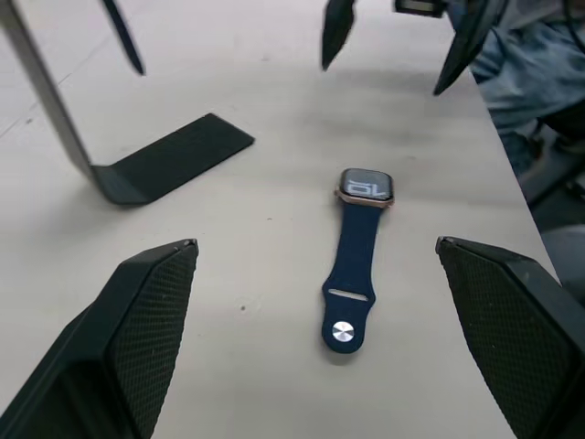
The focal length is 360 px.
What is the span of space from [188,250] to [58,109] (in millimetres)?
131

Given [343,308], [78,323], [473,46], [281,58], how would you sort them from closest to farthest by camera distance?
[78,323] < [343,308] < [473,46] < [281,58]

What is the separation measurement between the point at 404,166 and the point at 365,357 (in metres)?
0.144

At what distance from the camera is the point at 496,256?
0.253 feet

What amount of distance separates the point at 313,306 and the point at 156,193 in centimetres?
12.6

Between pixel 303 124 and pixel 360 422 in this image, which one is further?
pixel 303 124

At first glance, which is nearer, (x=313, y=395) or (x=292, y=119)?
(x=313, y=395)

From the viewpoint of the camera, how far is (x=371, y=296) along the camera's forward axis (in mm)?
184

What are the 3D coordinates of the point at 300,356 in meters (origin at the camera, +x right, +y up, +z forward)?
(0.006, -0.062, 0.164)

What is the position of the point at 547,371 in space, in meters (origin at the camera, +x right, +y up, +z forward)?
(0.045, -0.026, 0.060)

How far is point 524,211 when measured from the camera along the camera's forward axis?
226mm

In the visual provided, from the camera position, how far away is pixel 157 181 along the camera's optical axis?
0.787 feet

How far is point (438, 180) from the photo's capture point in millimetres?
245

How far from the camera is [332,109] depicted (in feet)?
1.000

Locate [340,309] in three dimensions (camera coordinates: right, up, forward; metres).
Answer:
(0.026, -0.044, 0.178)

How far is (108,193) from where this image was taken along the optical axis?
212 mm

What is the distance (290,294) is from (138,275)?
0.123 m

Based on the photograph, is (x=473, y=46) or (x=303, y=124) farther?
(x=303, y=124)

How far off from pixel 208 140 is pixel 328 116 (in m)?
0.101

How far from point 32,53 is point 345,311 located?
0.187 meters

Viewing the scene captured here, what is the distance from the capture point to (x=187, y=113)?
0.997 ft

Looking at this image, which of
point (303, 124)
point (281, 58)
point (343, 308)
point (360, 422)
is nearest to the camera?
point (360, 422)

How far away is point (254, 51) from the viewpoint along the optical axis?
38.4 cm
